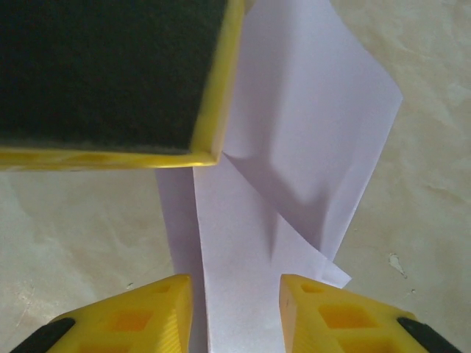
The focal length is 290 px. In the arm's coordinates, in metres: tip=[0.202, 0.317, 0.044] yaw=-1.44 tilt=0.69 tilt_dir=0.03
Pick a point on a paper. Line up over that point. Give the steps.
Paper: at (294, 125)
Spot straight below the gripper: (230, 278)
Error right in the picture ~ 0.033 m
Error up in the picture ~ 0.074 m
Picture right, in the arm's axes = (cos(yaw), sin(yaw)) = (cos(-1.44), sin(-1.44)) = (0.130, -0.991)
Picture up, in the arm's axes = (-sin(yaw), cos(yaw)) = (0.991, 0.130)
Move = error right * picture right + error up * picture up = 0.033 * (0.130, -0.991) + 0.074 * (0.991, 0.130) = (0.078, -0.023) m
Goal = tip + move = (0.202, 0.317) + (0.078, -0.023) = (0.280, 0.294) m
Length of the move = sqrt(0.078**2 + (-0.023)**2) = 0.081 m
Lined up to begin with (within 0.02 m)? 0.081 >= 0.02, so no
